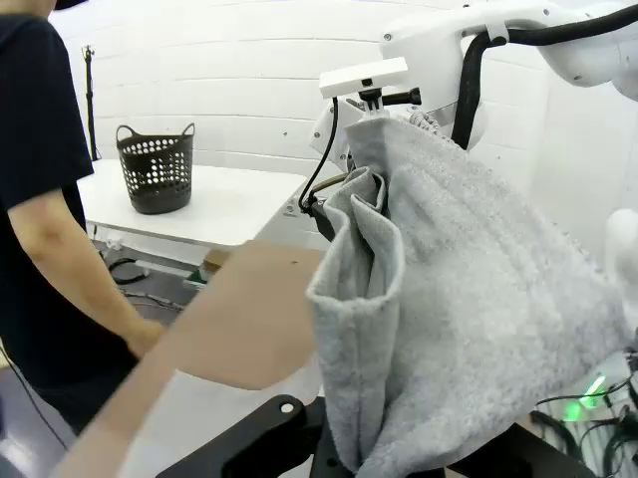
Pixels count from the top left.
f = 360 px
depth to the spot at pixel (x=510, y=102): 4.8 ft
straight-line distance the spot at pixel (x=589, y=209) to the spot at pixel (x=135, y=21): 8.7 ft
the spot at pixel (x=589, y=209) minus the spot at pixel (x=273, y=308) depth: 2.8 ft
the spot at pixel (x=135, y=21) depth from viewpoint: 5.1 ft
